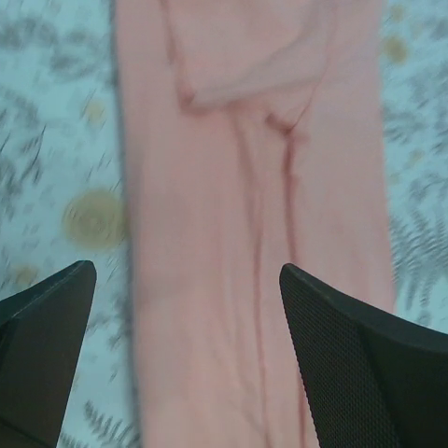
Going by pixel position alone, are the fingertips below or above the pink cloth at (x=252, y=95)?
Below
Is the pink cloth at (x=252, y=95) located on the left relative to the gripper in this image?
No
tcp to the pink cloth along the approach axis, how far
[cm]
Roughly 17.1 centimeters
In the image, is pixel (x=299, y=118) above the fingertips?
Yes
